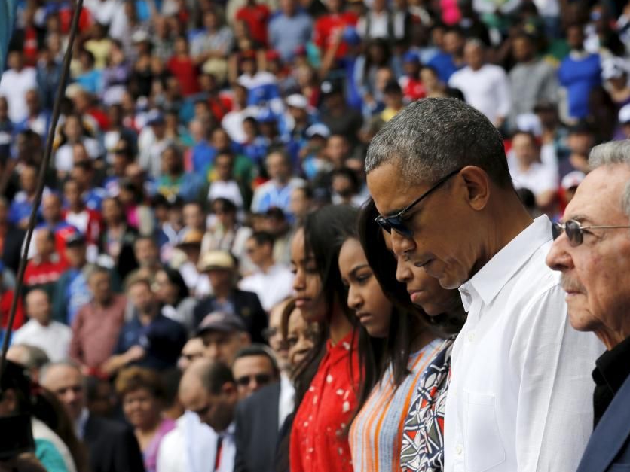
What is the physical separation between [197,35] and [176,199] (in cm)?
632

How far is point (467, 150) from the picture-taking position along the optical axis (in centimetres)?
280

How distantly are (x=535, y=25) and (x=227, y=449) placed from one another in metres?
11.0

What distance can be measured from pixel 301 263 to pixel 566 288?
5.99 ft

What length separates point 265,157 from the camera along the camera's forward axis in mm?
15725

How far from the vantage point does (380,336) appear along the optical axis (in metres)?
3.69

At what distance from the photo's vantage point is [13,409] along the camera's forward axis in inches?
193

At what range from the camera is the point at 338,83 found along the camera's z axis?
17.1 m

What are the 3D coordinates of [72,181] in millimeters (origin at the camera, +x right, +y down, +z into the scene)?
(-3008, -674, 15967)

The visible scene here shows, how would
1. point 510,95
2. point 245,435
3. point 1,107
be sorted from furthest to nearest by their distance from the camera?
point 1,107
point 510,95
point 245,435

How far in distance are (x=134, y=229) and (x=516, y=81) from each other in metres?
4.70

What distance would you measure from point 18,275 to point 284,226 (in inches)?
388

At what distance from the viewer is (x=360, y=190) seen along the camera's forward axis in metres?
12.1

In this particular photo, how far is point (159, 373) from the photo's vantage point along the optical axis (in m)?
8.99

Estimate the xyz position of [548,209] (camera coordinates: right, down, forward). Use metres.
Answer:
(1.91, -0.22, 10.54)

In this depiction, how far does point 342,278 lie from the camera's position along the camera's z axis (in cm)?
395

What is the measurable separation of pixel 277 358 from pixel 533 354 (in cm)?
502

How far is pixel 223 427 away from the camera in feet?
22.6

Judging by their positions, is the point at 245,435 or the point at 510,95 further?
the point at 510,95

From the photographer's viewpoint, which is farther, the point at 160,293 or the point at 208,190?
the point at 208,190

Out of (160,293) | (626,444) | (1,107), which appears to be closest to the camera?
(626,444)

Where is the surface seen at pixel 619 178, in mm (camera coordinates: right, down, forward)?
(563, -107, 2385)

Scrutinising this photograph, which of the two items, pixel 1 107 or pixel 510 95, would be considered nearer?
pixel 510 95
